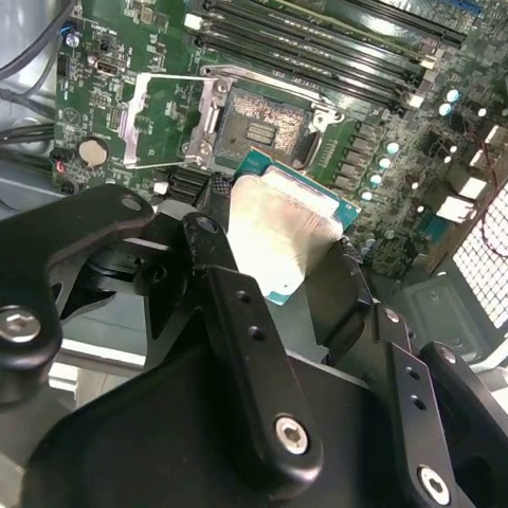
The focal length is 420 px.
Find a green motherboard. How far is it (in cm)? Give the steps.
Location: (372, 95)
Endpoints: (55, 138), (507, 138)
Apparent span = 507 − 55 = 452 px
Actual span ≈ 31.8 cm
Depth = focal length × actual span / apparent span = 420 × 31.8 / 452 = 29.5 cm
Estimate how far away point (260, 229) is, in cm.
14.7
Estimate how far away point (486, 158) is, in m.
0.289
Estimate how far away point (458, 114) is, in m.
0.286
